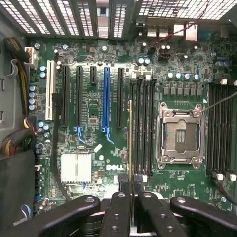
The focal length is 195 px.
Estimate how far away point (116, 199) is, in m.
0.104
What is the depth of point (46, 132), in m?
0.291
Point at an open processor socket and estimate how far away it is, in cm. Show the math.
Position in the image: (180, 136)
Edges: (179, 163), (180, 109)
Apparent size = sqrt((180 - 179)^2 + (163 - 109)^2) = 54 px
True size ≈ 8.2 cm
Distance = focal length * true size / apparent size = 195 * 8.2 / 54 = 29.6 cm
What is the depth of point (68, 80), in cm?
28.7
